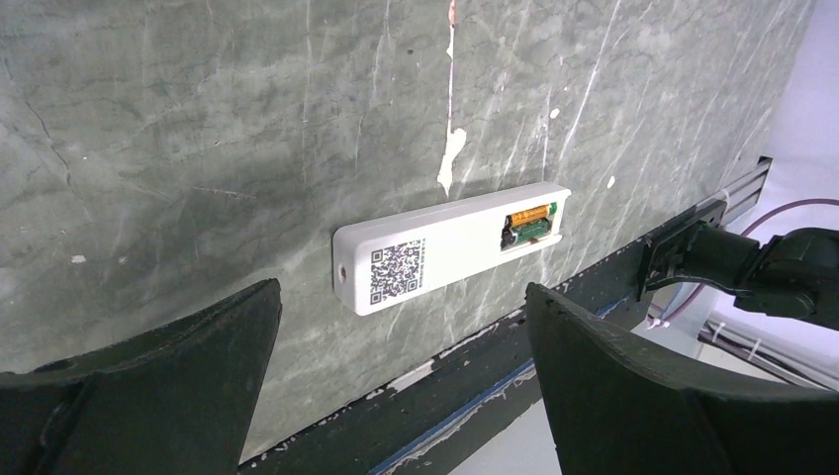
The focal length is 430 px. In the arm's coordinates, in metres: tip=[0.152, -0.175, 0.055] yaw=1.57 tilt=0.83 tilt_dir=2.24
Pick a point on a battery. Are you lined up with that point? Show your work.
Battery: at (525, 217)
Where the gripper would land, going straight down: (356, 261)
Gap right in the picture ≈ 0.107 m
Gap up in the picture ≈ -0.005 m, ignoring height (the point only appears above the landing spot because of the viewpoint)
Picture right, in the arm's axes = (cos(yaw), sin(yaw)) = (cos(1.57), sin(1.57)) = (0.001, 1.000)
Picture up, in the arm's axes = (-sin(yaw), cos(yaw)) = (-1.000, 0.001)
Move = gap right × picture right + gap up × picture up = 0.107 × (0.001, 1.000) + (-0.005) × (-1.000, 0.001) = (0.005, 0.107) m
Target = tip + move = (0.152, -0.175) + (0.005, 0.107) = (0.157, -0.068) m
Length of the move = √(0.005² + 0.107²) = 0.107 m
Lined up (within 0.02 m)? 0.107 ≥ 0.02, so no
